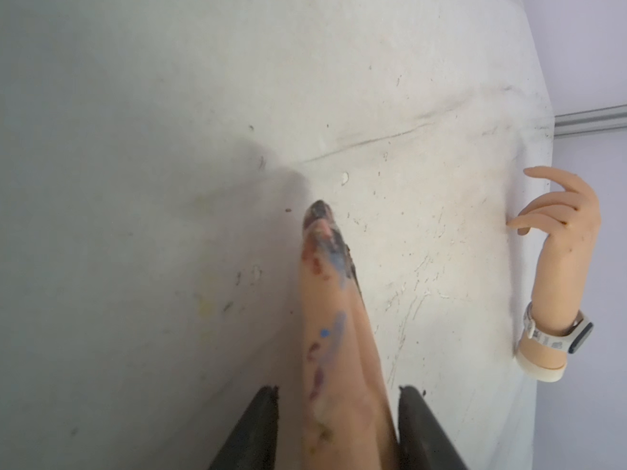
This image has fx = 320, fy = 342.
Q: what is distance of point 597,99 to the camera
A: Around 500 millimetres.
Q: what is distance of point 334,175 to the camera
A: Around 126 millimetres.
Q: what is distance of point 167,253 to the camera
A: Around 84 millimetres.
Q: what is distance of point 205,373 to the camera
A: Around 94 millimetres.
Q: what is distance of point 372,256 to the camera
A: Around 147 millimetres.
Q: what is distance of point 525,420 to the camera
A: Around 431 millimetres.
